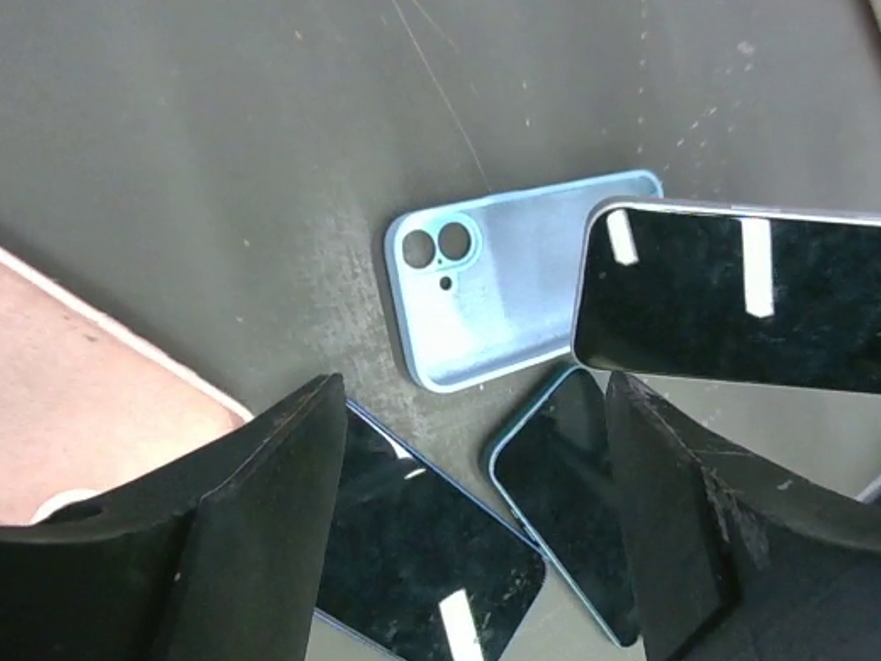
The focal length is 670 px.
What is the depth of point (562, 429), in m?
0.308
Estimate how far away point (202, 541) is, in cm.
7.4
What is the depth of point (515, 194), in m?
0.298
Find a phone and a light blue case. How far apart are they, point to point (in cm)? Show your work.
Phone: at (695, 291), depth ~ 23.1 cm
Light blue case: at (484, 313), depth ~ 29.3 cm
Offset in the image plane ~ 7.3 cm
Depth offset = 29.3 - 23.1 = 6.2 cm
Distance = sqrt(offset in the image plane**2 + depth offset**2) = sqrt(7.3**2 + 6.2**2) = 9.6 cm
